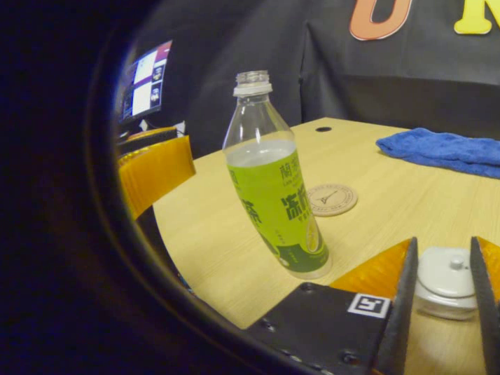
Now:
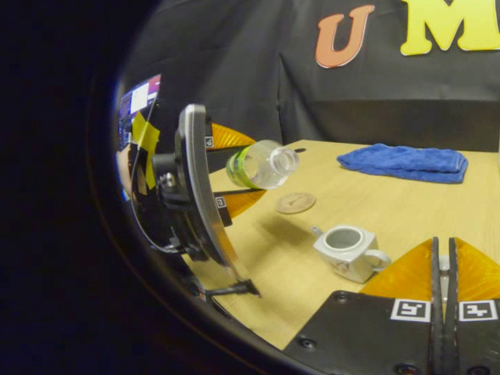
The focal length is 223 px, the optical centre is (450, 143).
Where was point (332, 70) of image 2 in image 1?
[369, 43]
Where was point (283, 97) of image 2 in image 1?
[307, 70]
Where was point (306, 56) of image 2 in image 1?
[338, 27]
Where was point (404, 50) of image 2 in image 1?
[458, 27]
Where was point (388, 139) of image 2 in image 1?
[429, 124]
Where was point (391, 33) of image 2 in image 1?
[442, 9]
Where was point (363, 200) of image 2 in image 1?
[421, 198]
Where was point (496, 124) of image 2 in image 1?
out of view
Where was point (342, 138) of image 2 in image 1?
[372, 118]
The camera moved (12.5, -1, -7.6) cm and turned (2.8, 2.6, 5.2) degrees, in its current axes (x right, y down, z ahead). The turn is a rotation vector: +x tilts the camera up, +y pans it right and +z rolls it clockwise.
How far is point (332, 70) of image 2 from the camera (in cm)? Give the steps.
Match in image 1: (369, 43)
Lens distortion: too large to triangulate
Depth by eye ~ 79.1 cm
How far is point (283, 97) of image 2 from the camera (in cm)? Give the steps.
Match in image 1: (307, 70)
Lens distortion: too large to triangulate
Depth by eye ~ 85.6 cm
